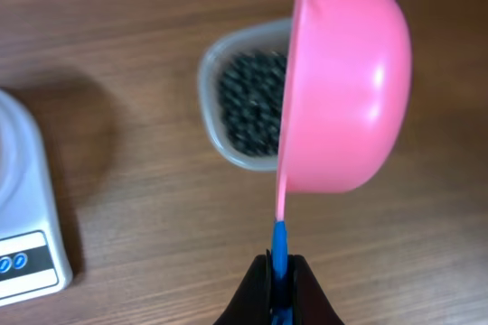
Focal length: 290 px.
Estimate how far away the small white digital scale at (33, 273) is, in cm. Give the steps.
Actual size ≈ 17.2 cm
Opposite edges: (33, 118), (33, 297)
Size in the image = 297 − 118 = 179 px
Distance from the camera = focal length × actual size ÷ size in the image = 290 × 17.2 ÷ 179 = 27.9 cm
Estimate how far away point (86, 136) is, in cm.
30.1
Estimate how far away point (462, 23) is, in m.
0.333
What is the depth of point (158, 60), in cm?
31.0
